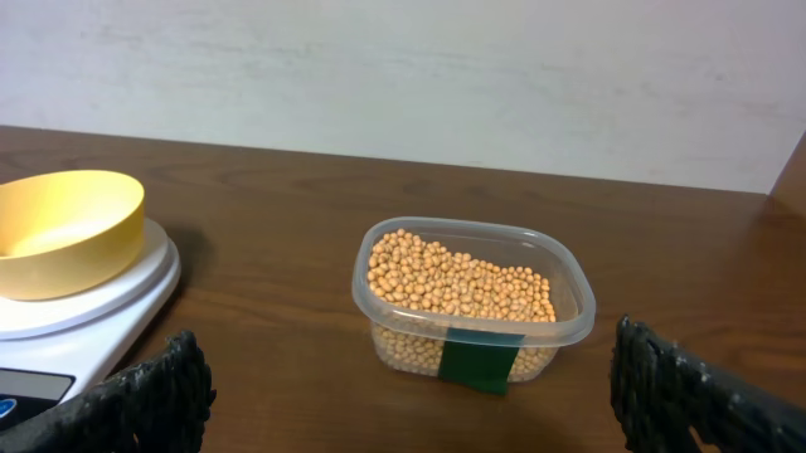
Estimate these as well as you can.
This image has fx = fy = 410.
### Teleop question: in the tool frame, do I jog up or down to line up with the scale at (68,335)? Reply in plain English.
For pointing at the scale at (68,335), the required vertical shift in the tool frame is down.

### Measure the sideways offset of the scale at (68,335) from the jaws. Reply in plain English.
21.9 cm to the left, roughly.

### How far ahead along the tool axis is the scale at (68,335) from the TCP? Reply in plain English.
13.9 cm along the approach axis.

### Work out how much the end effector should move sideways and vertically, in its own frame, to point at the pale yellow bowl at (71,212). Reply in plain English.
The sideways and vertical offset from the gripper's axis to the pale yellow bowl at (71,212) is 26.6 cm to the left and 5.5 cm down.

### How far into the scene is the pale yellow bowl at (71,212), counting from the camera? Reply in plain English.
The camera is 32.6 cm from the pale yellow bowl at (71,212).

